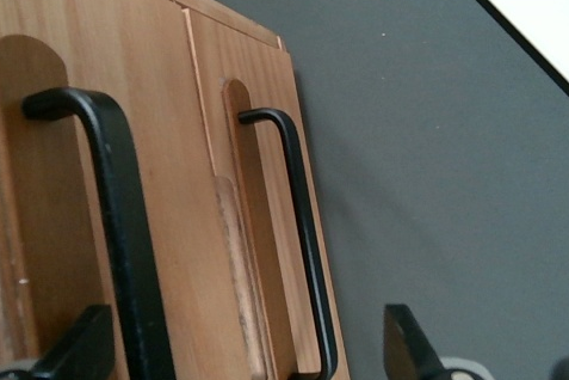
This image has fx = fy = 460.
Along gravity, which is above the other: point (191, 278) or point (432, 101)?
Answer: point (191, 278)
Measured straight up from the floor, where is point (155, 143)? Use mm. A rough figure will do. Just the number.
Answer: 212
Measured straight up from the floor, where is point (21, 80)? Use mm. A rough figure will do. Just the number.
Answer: 277
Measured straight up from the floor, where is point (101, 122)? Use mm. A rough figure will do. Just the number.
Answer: 277
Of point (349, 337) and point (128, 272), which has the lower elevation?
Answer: point (349, 337)
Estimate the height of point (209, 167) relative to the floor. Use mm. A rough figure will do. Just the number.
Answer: 171
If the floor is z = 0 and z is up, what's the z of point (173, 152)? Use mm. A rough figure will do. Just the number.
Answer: 200
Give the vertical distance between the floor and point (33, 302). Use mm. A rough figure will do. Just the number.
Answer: 288
